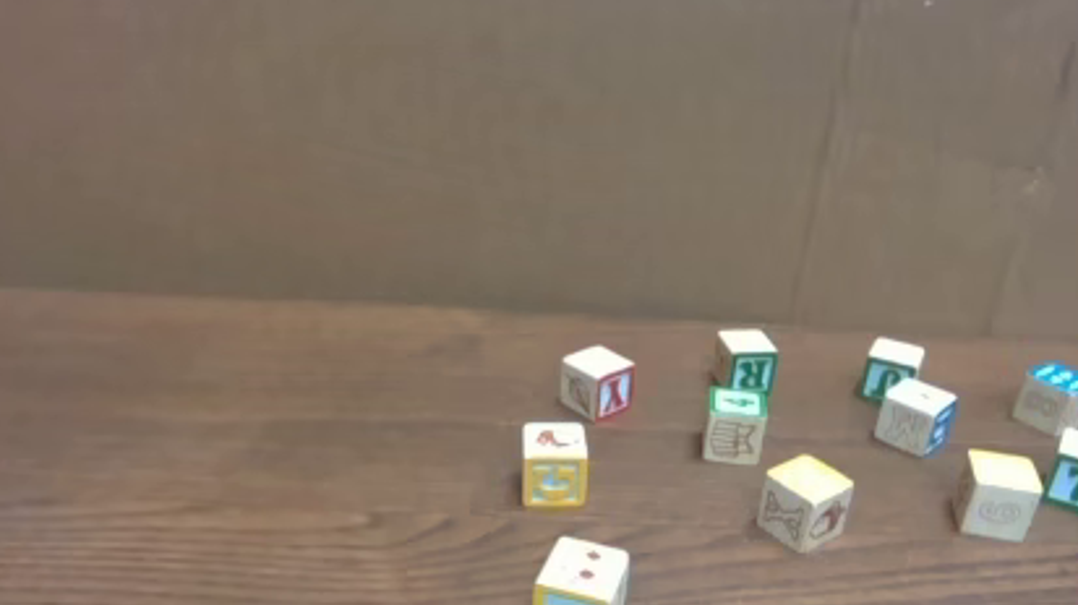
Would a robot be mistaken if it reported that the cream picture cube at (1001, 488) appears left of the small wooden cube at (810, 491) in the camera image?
yes
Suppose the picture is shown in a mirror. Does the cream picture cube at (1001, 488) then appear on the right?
no
